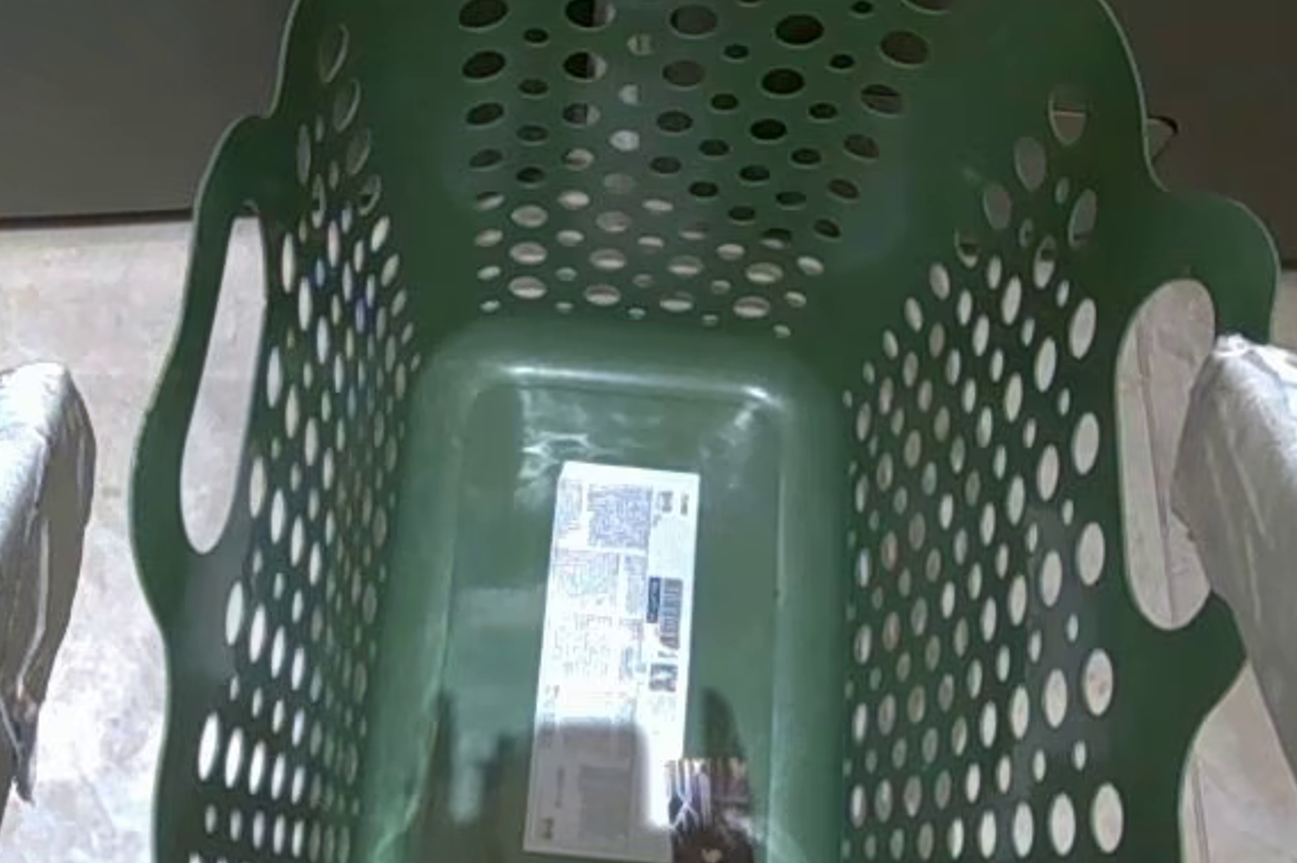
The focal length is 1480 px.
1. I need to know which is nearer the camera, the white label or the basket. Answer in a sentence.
The basket is closest.
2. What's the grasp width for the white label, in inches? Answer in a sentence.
I'd estimate 2.9 inches.
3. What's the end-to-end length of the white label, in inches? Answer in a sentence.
It comes to about 7.5 inches.
